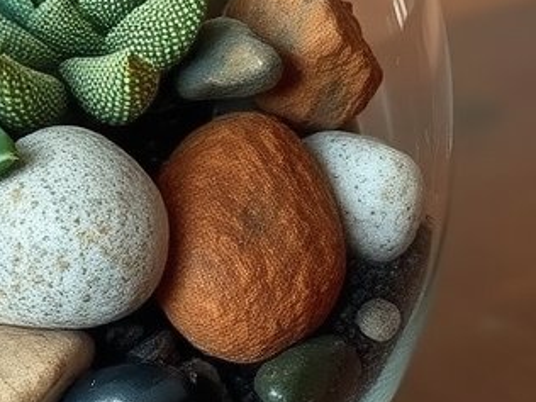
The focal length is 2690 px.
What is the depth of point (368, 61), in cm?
64.9
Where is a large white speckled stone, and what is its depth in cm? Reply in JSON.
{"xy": [60, 234], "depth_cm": 58.1}
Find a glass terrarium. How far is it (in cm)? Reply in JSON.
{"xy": [73, 134], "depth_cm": 59.5}
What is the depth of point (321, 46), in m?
0.64
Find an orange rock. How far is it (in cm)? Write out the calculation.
Location: (248, 238)
Endpoints: (243, 112), (255, 358)
Size in pixels = sqrt((255 - 243)^2 + (358 - 112)^2) = 246 px
Physical size ≈ 5.6 cm
Distance = focal length * physical size / size in pixels = 2690 * 5.6 / 246 = 61.2 cm
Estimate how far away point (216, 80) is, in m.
0.62
